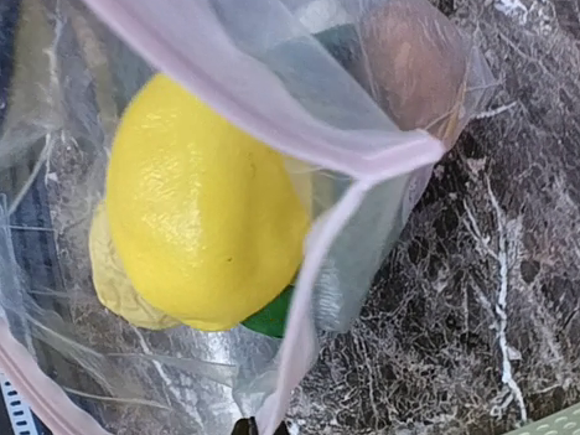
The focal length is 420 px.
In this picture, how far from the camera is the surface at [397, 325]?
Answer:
Roughly 283 mm from the viewpoint.
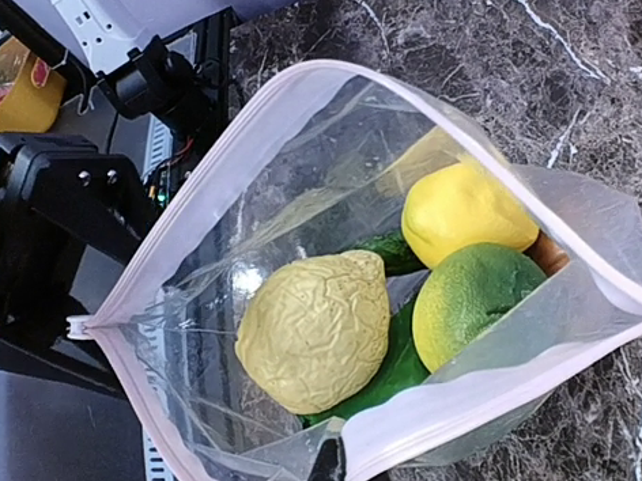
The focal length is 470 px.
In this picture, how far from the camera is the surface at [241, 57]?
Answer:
Roughly 593 mm from the viewpoint.
